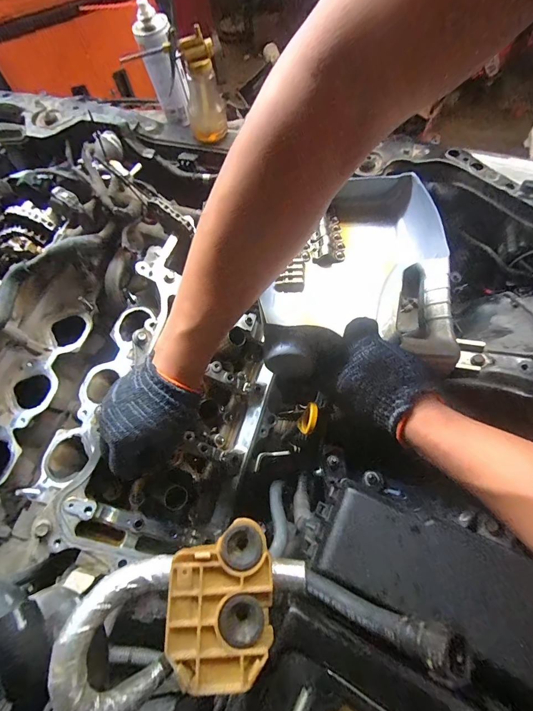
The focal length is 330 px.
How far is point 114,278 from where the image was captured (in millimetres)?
526

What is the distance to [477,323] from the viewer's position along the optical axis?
1.792 feet

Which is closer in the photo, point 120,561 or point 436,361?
point 436,361

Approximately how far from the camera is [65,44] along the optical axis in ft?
4.110

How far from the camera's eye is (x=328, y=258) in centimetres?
44.8

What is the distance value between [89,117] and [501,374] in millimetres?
858

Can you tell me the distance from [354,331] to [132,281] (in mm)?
425

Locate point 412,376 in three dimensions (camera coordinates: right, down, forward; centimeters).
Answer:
(12.2, 1.9, 27.6)

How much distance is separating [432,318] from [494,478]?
16.1cm

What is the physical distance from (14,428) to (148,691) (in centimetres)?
38.8

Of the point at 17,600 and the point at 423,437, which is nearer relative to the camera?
the point at 17,600

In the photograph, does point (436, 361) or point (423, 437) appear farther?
point (436, 361)

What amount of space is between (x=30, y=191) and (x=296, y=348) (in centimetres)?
59.7

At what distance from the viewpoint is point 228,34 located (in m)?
2.186

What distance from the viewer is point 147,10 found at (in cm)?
57.0

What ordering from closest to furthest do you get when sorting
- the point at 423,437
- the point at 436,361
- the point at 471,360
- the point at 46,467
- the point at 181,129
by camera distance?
the point at 423,437, the point at 436,361, the point at 471,360, the point at 46,467, the point at 181,129

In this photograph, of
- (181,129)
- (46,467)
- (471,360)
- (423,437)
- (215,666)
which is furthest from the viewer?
(181,129)

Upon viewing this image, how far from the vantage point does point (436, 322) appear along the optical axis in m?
0.331

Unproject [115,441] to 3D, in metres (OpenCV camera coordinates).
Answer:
(-0.147, 0.085, 0.317)

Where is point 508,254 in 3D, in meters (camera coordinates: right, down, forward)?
(0.427, -0.175, 0.594)

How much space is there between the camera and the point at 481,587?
0.212 metres

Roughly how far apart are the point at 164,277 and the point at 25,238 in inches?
9.52

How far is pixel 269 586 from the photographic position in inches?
7.74
